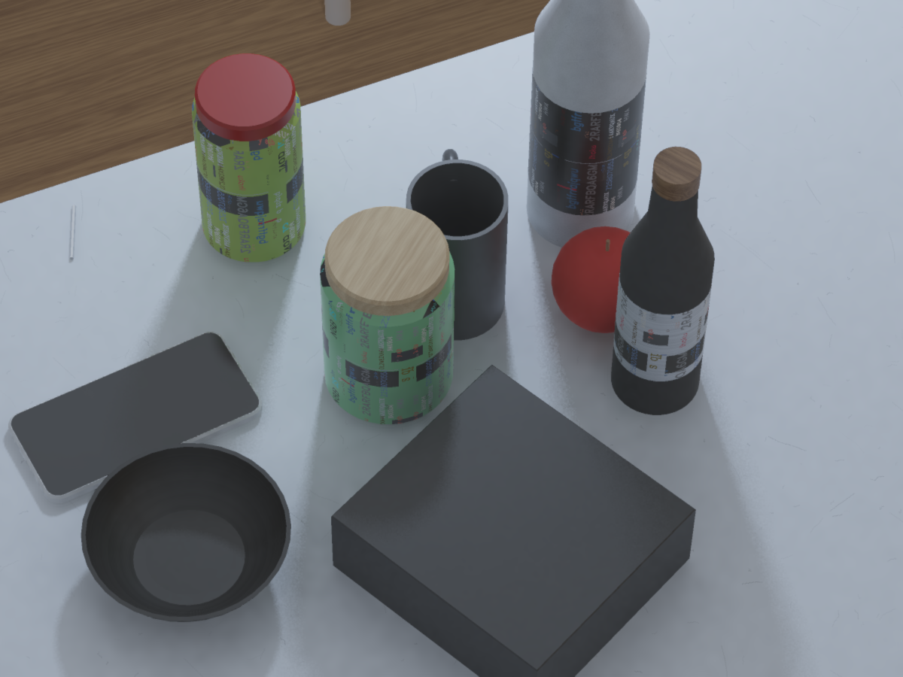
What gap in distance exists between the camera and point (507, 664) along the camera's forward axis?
77.97 inches

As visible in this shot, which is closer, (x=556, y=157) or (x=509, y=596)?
(x=509, y=596)

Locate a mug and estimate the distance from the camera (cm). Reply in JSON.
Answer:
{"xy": [469, 235], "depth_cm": 208.6}

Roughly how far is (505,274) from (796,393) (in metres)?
0.21

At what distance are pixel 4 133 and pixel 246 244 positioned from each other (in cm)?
126.3

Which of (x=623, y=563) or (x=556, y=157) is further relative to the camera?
(x=556, y=157)

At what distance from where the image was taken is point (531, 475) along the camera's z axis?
204.0 cm

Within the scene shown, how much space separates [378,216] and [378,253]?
0.03 m

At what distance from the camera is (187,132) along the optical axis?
3399 mm

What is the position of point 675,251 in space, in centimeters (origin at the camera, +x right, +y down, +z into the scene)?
(14.1, -5.5, 201.1)

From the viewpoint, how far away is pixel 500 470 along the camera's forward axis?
2.04 metres

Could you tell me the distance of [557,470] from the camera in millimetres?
2042

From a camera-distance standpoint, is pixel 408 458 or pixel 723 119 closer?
pixel 408 458

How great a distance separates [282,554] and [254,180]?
0.26m

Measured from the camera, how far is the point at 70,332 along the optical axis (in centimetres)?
217.7

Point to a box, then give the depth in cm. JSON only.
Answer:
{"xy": [512, 535], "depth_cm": 201.3}

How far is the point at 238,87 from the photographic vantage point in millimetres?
2112

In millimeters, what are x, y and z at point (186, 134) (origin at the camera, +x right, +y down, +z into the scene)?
(-282, -218, 3398)

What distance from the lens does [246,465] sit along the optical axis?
81.65 inches
